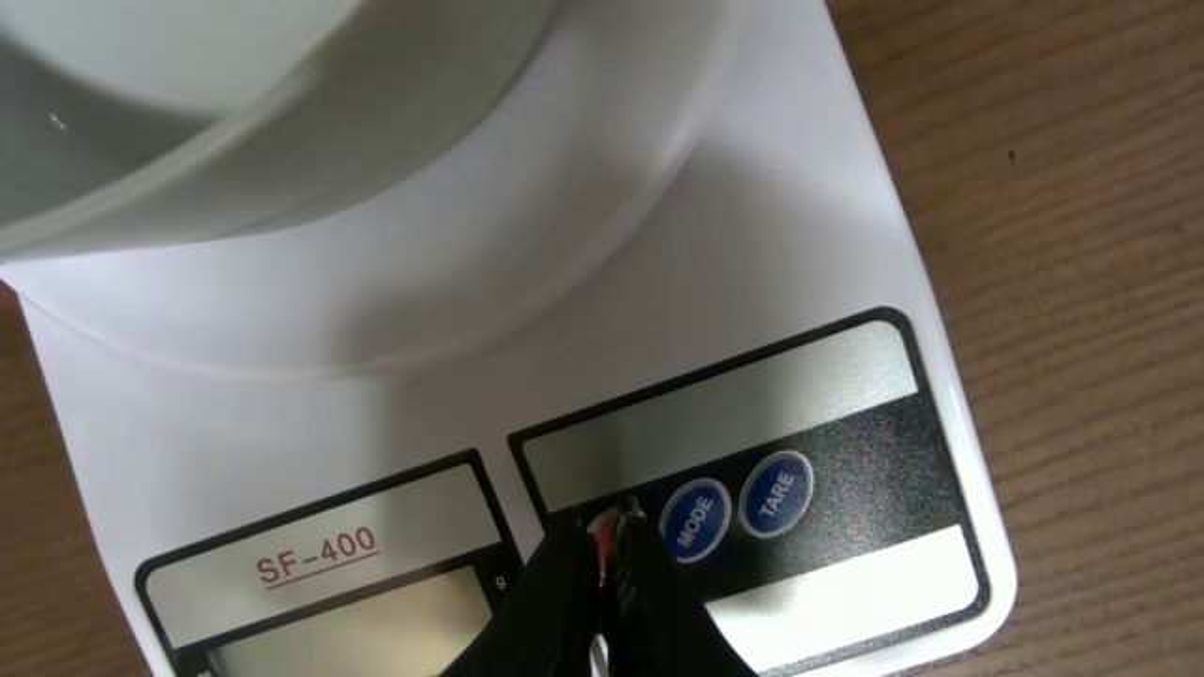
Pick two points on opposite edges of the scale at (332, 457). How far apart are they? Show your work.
True size ≈ 15.2 cm
Edge pixels: (104, 560), (924, 271)
Apparent size = √((924 - 104)² + (560 - 271)²) = 869 px
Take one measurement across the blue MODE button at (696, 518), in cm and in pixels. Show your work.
True size ≈ 1.1 cm
Edge pixels: (673, 495), (719, 541)
Apparent size = √((719 - 673)² + (541 - 495)²) = 65 px
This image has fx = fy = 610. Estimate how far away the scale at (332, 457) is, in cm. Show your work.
Distance from the camera = focal length · true size / apparent size = 610 · 15.2 / 869 = 10.7 cm
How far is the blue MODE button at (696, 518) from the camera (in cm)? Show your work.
Distance from the camera = focal length · true size / apparent size = 610 · 1.1 / 65 = 10.3 cm
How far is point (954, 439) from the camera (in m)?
0.100
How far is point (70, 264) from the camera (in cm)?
9.3
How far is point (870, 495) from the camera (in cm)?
10.2
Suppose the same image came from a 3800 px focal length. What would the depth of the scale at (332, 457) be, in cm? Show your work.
Distance from the camera = focal length · true size / apparent size = 3800 · 15.2 / 869 = 66.5 cm
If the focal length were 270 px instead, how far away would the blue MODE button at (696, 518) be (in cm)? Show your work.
Distance from the camera = focal length · true size / apparent size = 270 · 1.1 / 65 = 4.6 cm
